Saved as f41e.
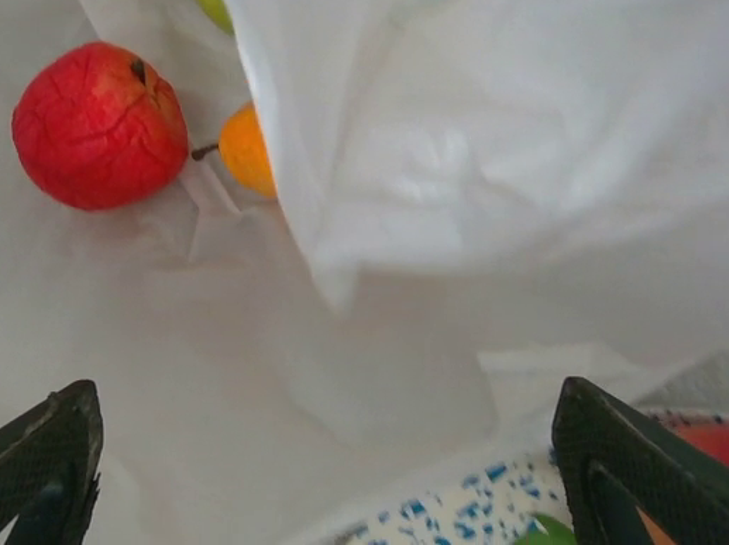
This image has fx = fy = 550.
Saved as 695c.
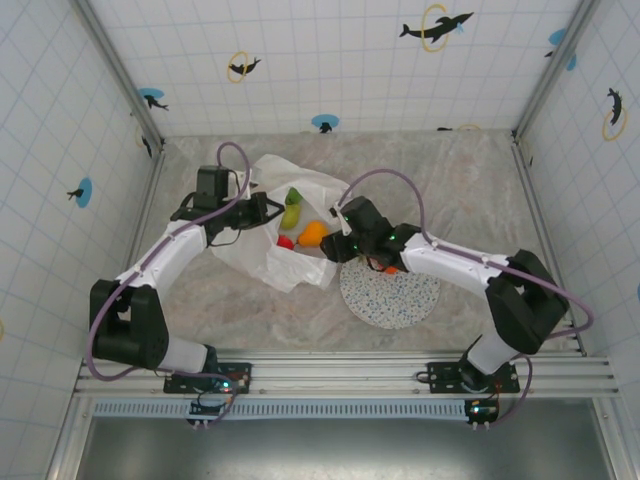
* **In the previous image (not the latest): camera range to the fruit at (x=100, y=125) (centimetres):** 19.1
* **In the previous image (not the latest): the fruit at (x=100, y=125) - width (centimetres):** 6.2
